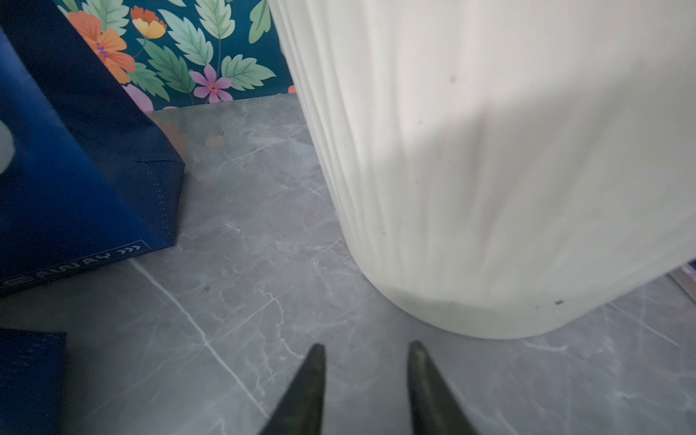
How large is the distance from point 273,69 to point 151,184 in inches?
10.38

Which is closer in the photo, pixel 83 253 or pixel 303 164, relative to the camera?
pixel 83 253

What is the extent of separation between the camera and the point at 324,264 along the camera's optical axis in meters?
0.207

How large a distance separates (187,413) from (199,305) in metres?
0.063

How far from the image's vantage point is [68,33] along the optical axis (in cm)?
18.5

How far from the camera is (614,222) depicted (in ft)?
0.216

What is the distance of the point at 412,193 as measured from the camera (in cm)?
8.8

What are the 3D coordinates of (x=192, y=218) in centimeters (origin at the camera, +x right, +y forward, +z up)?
(-14.9, 25.4, 0.0)

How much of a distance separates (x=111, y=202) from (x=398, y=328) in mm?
216

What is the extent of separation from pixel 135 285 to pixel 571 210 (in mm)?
279

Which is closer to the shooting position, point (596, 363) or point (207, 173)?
point (596, 363)

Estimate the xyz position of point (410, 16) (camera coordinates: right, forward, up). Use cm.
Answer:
(1.3, 5.1, 3.8)

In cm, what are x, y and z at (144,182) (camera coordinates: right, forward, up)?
(-16.9, 22.1, 2.7)

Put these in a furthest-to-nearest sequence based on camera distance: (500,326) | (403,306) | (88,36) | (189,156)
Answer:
(88,36), (189,156), (403,306), (500,326)

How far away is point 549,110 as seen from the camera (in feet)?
0.170

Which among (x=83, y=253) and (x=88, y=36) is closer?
(x=83, y=253)

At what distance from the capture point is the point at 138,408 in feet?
0.529

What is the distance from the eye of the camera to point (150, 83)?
1.329ft

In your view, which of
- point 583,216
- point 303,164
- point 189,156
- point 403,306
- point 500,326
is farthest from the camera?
point 189,156

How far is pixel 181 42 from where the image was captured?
373 millimetres

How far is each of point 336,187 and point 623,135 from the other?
0.315 feet

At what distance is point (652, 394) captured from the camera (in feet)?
0.437

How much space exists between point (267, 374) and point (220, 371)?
0.101 feet
